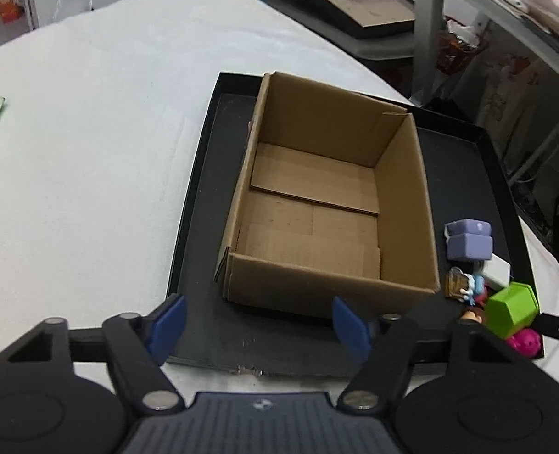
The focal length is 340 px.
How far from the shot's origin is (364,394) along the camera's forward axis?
0.063m

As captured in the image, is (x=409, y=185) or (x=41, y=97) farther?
(x=41, y=97)

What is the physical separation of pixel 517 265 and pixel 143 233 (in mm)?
421

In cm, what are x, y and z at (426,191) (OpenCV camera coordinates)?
(11.6, -2.7, 25.2)

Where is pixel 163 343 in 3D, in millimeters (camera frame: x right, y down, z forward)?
(-38, 39, 105)

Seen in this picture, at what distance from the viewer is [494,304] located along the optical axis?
0.295 metres

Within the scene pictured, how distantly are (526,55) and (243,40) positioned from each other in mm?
598

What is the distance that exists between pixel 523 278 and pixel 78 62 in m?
0.681

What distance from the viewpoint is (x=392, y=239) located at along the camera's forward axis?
29.1 centimetres

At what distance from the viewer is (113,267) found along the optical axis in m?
0.267

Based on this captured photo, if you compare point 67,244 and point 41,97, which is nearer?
point 67,244

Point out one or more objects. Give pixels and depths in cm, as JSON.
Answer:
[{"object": "open cardboard box", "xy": [329, 207], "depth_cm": 33.1}, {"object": "white-covered table", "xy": [81, 142], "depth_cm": 33.2}, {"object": "black tray", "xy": [201, 198], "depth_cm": 32.0}]

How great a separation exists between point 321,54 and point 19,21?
1841 millimetres

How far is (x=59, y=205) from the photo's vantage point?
287 millimetres

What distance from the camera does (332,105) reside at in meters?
0.301

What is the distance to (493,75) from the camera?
59.9 centimetres

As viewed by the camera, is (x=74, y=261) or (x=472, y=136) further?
(x=472, y=136)

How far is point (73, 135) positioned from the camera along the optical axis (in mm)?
335
